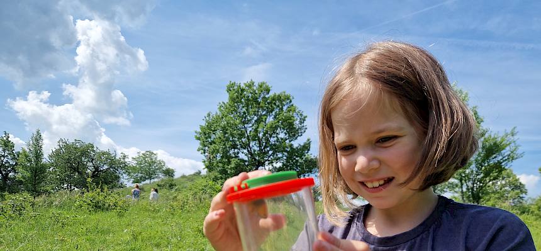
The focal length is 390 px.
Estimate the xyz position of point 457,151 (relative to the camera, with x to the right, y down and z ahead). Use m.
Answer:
(0.76, 0.11, 1.58)

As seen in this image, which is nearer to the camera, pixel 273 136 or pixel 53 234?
pixel 53 234

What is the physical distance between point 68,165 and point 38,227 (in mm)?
49121

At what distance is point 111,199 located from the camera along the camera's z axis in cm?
1056

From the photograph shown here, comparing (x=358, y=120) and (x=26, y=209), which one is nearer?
(x=358, y=120)

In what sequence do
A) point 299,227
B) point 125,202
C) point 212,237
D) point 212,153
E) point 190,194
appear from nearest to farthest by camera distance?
1. point 299,227
2. point 212,237
3. point 125,202
4. point 190,194
5. point 212,153

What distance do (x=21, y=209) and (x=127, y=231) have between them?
435cm

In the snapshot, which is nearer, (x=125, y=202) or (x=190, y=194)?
(x=125, y=202)

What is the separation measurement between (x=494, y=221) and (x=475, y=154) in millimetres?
437

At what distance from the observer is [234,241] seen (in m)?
1.33

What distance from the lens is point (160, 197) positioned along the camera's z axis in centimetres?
1510

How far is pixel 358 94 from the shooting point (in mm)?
1460

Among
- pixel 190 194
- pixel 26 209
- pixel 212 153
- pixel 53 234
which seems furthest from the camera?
pixel 212 153

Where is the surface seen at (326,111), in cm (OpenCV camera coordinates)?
(23, -6, 163)

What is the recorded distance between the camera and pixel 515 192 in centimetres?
2144

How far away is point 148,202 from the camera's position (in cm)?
1205

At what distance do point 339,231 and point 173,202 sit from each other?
11.1 m

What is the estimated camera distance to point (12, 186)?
136ft

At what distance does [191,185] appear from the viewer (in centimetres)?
2942

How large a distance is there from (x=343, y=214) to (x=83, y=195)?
10.6 metres

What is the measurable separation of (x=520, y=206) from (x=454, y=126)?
77.6 ft

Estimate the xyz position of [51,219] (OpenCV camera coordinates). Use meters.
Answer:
(-4.50, 1.94, 7.95)

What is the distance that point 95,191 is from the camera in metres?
10.6
